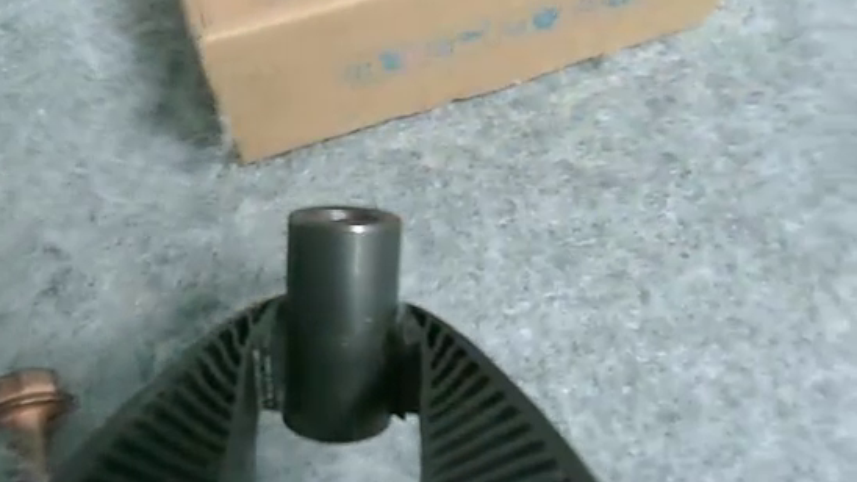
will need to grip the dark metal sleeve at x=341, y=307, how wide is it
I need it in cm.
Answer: 1.9 cm
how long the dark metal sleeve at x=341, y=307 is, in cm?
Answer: 3.8 cm
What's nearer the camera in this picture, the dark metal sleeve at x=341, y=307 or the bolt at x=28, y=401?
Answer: the dark metal sleeve
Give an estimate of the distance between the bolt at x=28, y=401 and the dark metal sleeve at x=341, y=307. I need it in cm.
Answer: 9.4 cm
